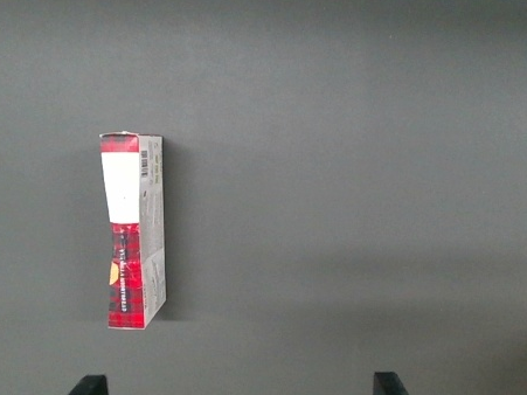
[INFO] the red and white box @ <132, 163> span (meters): 0.203
